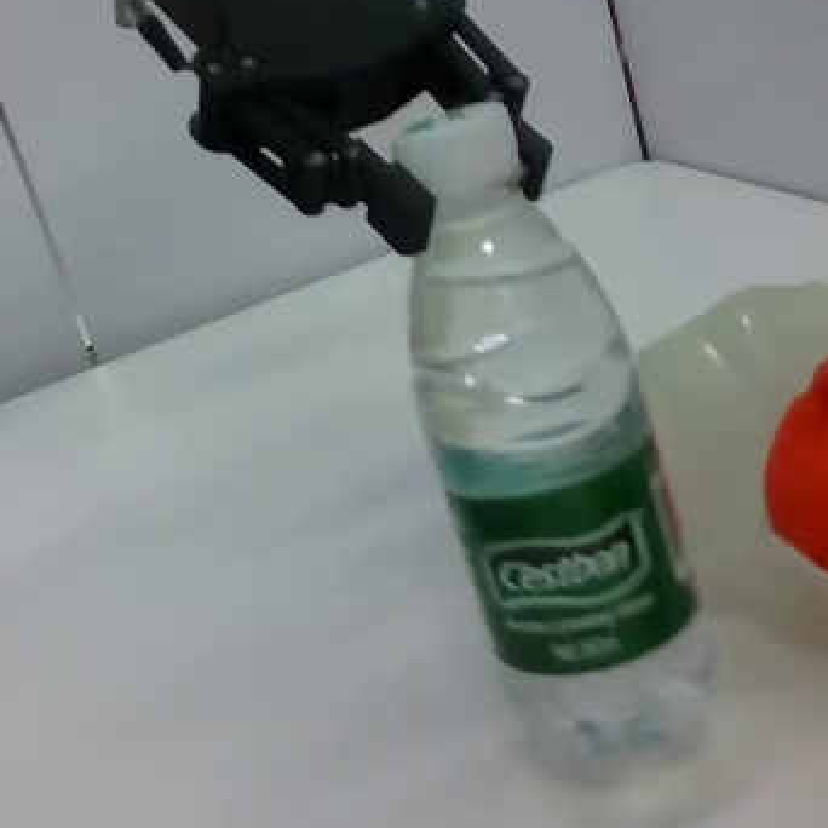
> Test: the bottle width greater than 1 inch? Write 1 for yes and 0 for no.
1
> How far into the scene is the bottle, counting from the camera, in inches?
15.6 inches
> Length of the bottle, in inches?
8.0 inches
